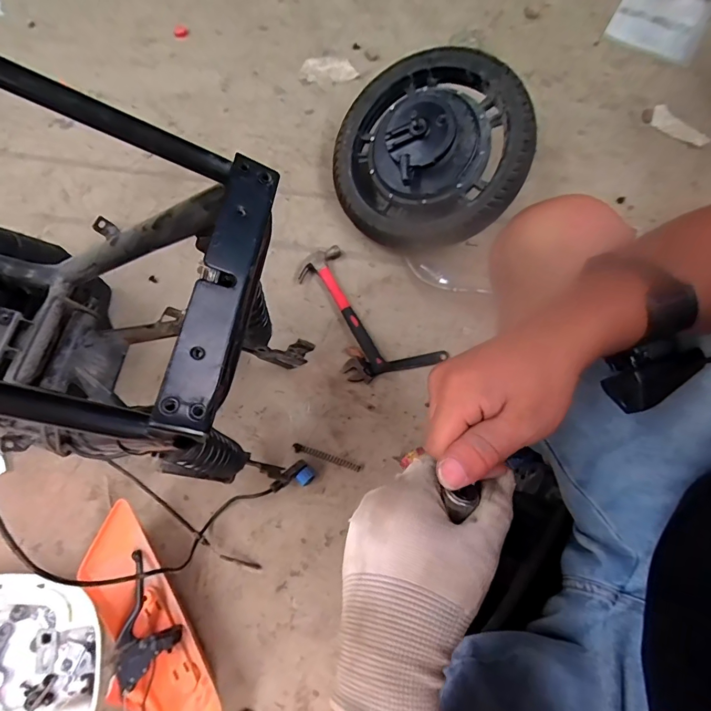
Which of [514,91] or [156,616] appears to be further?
[514,91]

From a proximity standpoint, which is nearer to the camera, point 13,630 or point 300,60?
point 13,630

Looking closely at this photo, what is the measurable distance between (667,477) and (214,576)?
63.2 cm

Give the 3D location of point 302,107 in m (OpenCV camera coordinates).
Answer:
(-0.136, -0.640, 1.050)

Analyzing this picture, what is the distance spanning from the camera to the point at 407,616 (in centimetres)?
20.2

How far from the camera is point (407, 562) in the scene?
0.212m

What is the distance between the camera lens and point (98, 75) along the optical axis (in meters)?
1.075

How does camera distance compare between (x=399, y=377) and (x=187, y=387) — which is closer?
(x=187, y=387)

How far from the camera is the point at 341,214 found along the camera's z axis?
0.921m

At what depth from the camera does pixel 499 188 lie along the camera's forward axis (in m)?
0.789

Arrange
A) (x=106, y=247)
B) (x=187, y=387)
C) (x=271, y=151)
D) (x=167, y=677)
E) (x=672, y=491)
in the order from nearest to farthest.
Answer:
(x=187, y=387), (x=672, y=491), (x=106, y=247), (x=167, y=677), (x=271, y=151)

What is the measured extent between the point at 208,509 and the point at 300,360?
299mm

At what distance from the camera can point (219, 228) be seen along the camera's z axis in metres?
0.285

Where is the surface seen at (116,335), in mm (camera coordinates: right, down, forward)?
(-336, -28, 571)

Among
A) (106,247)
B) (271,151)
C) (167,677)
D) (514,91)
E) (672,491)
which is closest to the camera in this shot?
(672,491)

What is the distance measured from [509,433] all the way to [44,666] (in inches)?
30.47

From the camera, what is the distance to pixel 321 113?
104.3cm

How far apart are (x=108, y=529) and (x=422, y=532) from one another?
597 mm

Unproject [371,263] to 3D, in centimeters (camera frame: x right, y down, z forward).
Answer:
(3.5, -20.2, 89.4)

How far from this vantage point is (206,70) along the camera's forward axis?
1074mm

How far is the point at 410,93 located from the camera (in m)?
0.884

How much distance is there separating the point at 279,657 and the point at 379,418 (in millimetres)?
399

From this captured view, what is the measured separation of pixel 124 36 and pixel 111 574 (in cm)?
136.2
